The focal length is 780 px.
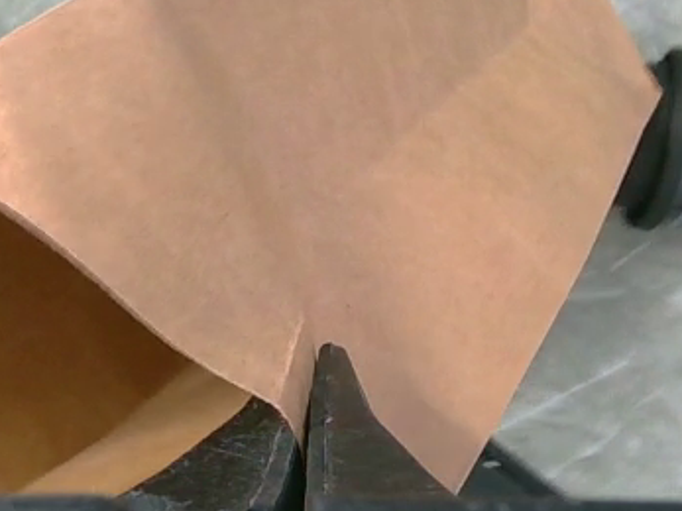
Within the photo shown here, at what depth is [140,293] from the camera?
0.107m

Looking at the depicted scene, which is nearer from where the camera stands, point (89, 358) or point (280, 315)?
point (280, 315)

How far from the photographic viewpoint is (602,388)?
44.1 cm

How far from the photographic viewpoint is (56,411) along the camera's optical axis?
0.617 feet

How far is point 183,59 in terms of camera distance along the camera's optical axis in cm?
12.8

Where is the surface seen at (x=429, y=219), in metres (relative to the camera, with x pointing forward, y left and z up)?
(0.180, -0.021, 0.008)

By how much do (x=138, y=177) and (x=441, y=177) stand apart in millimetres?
93

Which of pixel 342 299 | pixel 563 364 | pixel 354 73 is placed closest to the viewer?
pixel 342 299

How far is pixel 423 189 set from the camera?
0.596ft

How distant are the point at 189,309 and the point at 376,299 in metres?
0.054

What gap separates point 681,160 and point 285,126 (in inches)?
9.81

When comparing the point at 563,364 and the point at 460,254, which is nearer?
the point at 460,254

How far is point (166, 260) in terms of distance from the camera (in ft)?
0.369

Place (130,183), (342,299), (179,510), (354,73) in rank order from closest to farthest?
(179,510) < (130,183) < (342,299) < (354,73)

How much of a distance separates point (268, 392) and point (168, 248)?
0.026 m

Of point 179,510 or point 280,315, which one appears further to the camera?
point 280,315

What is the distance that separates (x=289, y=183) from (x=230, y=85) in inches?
0.81

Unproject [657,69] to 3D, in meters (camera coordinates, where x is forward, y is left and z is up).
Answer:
(0.356, -0.146, 0.086)

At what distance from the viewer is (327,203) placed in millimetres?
152

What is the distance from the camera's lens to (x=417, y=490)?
0.080 metres

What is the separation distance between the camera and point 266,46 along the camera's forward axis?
0.489 ft

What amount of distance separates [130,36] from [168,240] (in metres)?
0.034

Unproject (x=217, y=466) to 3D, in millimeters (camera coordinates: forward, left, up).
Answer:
(87, 14, -24)
